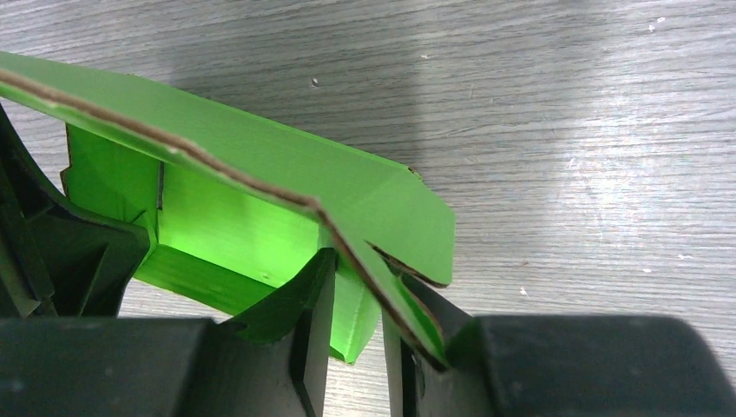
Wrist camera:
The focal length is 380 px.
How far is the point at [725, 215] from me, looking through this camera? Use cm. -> 12.8cm.
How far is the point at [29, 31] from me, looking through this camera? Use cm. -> 18.1cm.
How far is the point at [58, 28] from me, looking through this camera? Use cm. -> 17.6cm.
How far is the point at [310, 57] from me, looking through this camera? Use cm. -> 14.9cm.
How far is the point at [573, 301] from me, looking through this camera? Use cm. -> 15.2cm.
